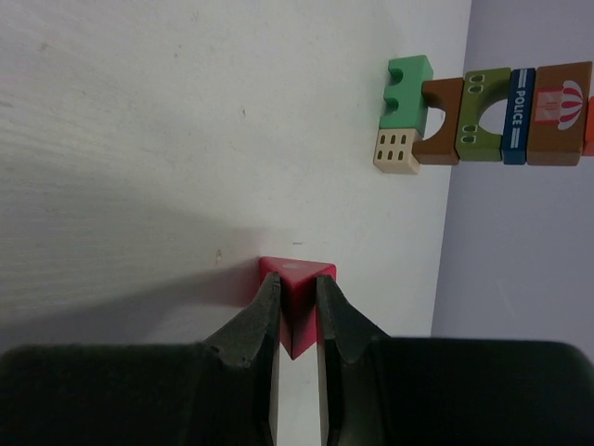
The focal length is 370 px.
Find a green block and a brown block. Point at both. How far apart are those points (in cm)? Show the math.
Green block: at (409, 72), depth ≈ 27.2 cm
Brown block: at (561, 87), depth ≈ 22.7 cm
Offset across the image ≈ 8.8 cm
Depth offset = 27.2 - 22.7 = 4.5 cm
Total distance = √(offset across the image² + depth offset²) = √(8.8² + 4.5²) = 9.9 cm
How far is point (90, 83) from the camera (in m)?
0.103
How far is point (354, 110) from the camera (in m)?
0.244
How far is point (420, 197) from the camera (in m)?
0.407
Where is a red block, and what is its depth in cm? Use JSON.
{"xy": [298, 274], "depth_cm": 14.2}
